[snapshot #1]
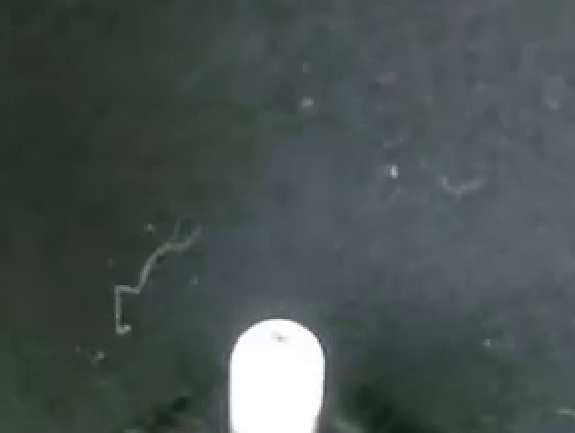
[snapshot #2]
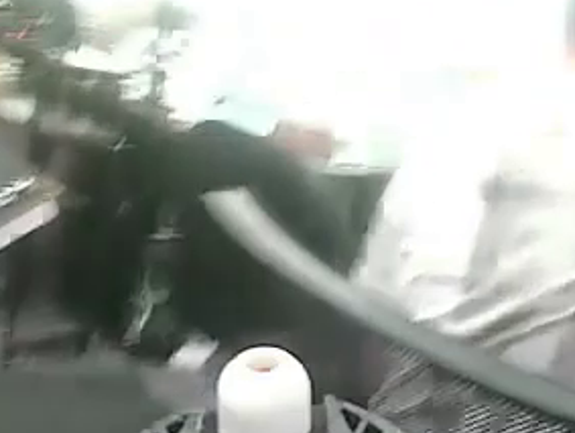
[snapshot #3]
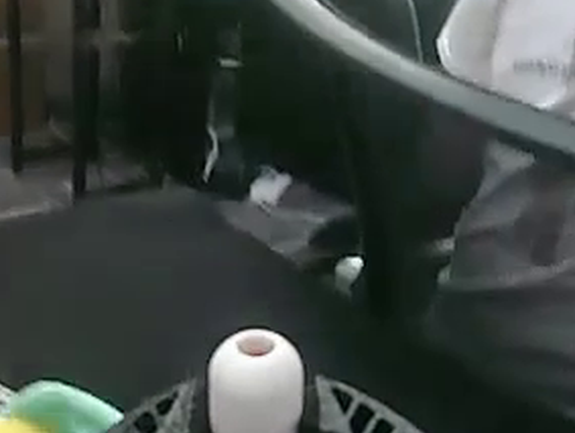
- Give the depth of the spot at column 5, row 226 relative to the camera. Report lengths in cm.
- 69.7 cm.
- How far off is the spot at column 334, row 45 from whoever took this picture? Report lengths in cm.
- 72.4 cm.
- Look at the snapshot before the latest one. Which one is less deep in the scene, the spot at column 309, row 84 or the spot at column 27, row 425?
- The spot at column 27, row 425.
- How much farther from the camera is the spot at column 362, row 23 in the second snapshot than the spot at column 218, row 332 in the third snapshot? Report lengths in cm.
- 181.4 cm.
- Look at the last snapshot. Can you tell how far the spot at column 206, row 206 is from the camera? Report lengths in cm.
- 76.5 cm.
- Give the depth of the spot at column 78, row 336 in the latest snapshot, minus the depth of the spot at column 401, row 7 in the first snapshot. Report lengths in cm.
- 47.1 cm.
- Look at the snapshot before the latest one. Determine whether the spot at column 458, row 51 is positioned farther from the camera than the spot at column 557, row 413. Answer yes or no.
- Yes.
